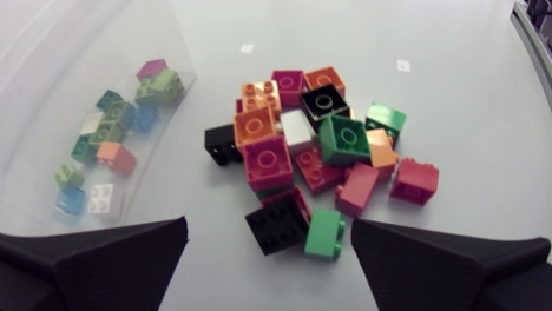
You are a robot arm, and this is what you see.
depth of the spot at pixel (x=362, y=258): 9.5 centimetres.
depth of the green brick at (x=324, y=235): 16.8 centimetres.
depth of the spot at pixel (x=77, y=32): 13.2 centimetres.
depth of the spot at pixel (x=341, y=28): 31.8 centimetres.
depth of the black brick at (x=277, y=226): 16.8 centimetres.
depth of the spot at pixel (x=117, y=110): 20.3 centimetres.
